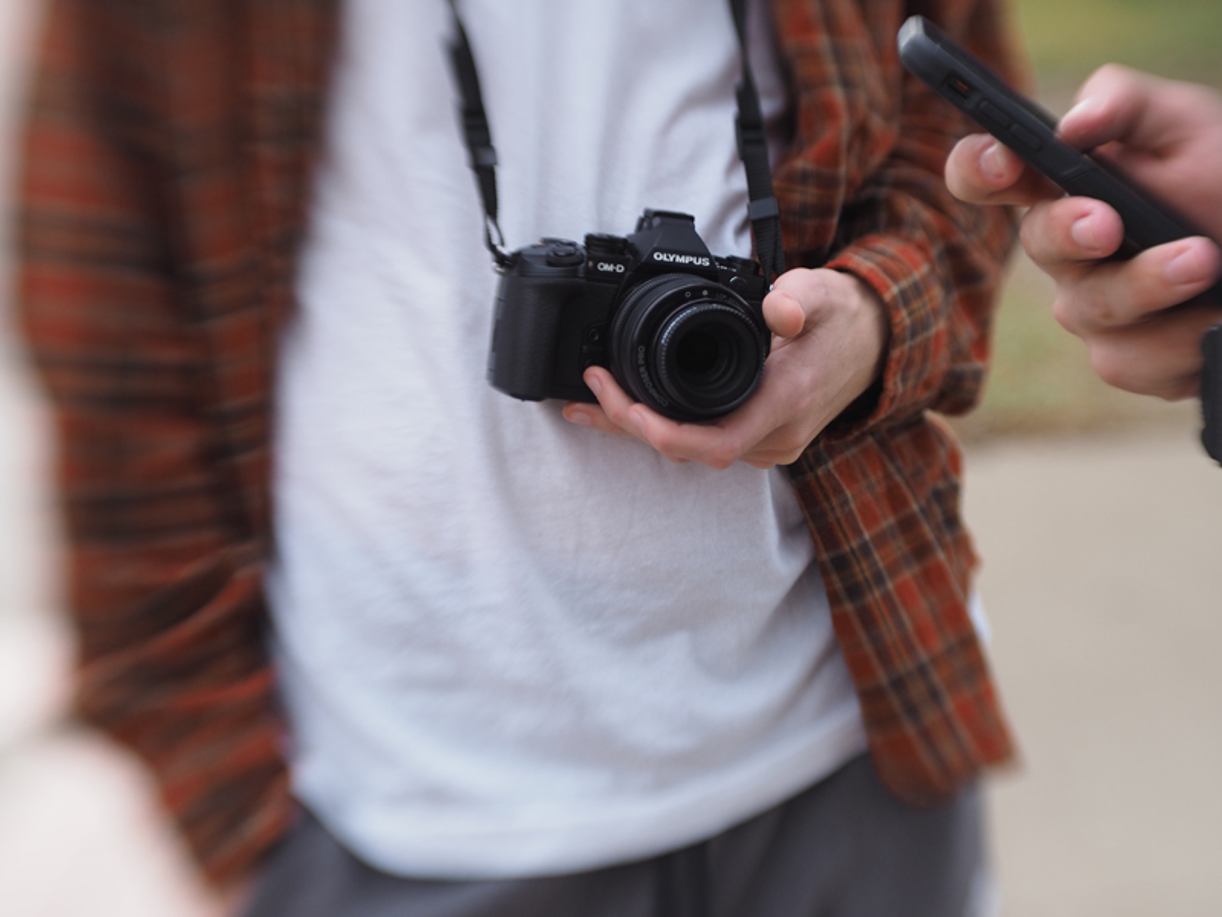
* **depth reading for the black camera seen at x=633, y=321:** 66.3 cm
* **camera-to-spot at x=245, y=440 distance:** 66.3 cm
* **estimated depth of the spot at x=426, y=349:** 64.9 cm
